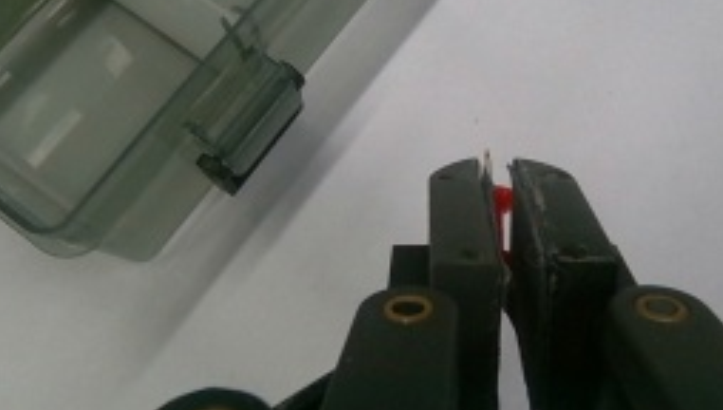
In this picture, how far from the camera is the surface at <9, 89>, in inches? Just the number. 6.3
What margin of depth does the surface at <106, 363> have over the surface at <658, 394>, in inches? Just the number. 3.5
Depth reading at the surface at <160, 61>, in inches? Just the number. 6.3
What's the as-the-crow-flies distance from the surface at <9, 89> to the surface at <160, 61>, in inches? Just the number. 1.4
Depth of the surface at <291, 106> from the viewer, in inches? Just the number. 5.1
